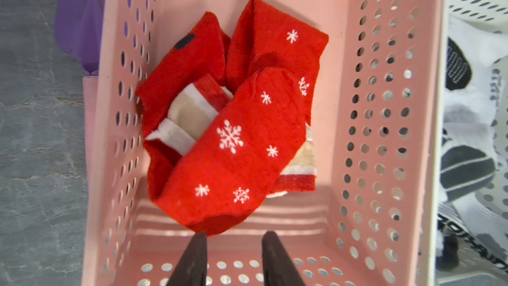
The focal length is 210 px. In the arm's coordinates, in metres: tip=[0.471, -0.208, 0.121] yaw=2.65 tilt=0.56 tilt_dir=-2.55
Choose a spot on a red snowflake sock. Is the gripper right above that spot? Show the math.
Red snowflake sock: pixel (220, 181)
Spot straight below the gripper: (207, 201)
Gap right in the picture ≈ 0.010 m
Gap up in the picture ≈ 0.013 m
Picture right, in the arm's axes = (cos(yaw), sin(yaw)) = (cos(2.65), sin(2.65)) = (-0.882, 0.472)
Picture up, in the arm's axes = (-sin(yaw), cos(yaw)) = (-0.472, -0.882)
Move = gap right * picture right + gap up * picture up = 0.010 * (-0.882, 0.472) + 0.013 * (-0.472, -0.882) = (-0.015, -0.007) m
Target = tip + move = (0.471, -0.208) + (-0.015, -0.007) = (0.456, -0.215) m
Length of the move = sqrt((-0.015)^2 + (-0.007)^2) = 0.017 m
Lined up (within 0.02 m)? 0.017 < 0.02, so yes
